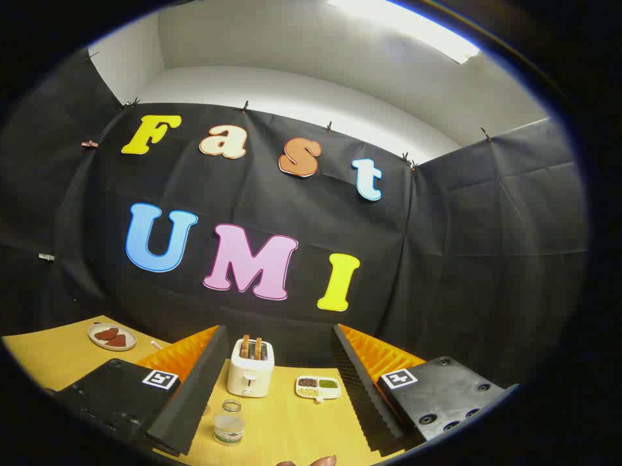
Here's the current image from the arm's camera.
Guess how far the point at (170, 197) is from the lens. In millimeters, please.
762 millimeters.
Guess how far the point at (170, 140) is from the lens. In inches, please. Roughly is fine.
32 inches.
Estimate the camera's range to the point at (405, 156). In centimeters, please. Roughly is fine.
125 centimeters.
